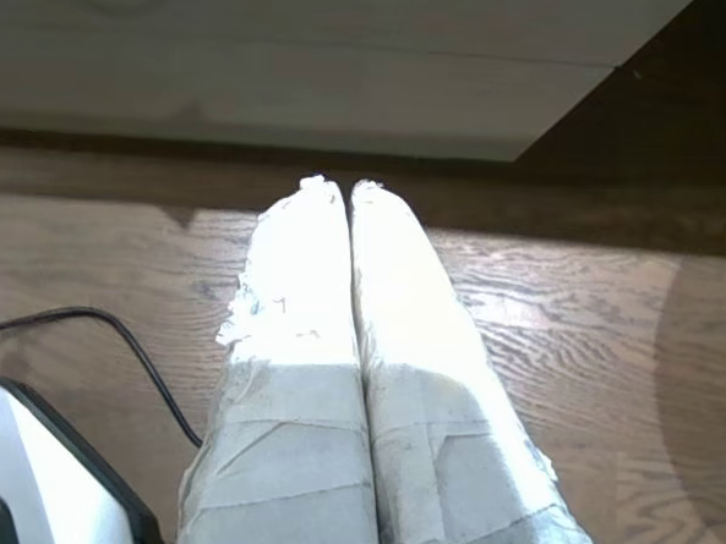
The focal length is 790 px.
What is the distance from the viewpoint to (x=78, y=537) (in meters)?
0.59

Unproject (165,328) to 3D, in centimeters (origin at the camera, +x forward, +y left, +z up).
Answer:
(85.8, 21.9, -6.3)

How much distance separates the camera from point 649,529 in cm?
88.4

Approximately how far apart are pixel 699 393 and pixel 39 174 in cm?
78.2

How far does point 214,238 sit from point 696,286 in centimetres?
54.7

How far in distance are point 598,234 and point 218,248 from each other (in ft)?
1.42

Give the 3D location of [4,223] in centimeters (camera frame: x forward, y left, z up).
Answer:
(85.6, 40.8, 5.5)

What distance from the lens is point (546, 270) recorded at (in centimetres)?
91.5

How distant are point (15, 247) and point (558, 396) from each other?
24.76 inches

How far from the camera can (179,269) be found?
0.87 meters

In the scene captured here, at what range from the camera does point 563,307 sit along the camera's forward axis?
911 mm

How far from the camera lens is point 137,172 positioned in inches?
34.70

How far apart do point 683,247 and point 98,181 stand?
67.4 centimetres

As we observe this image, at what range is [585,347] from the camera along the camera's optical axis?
2.974ft

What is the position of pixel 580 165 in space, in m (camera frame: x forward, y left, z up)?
(0.941, -0.249, 0.123)

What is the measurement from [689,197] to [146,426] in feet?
2.20

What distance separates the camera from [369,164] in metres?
0.91

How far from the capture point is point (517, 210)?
0.92 meters
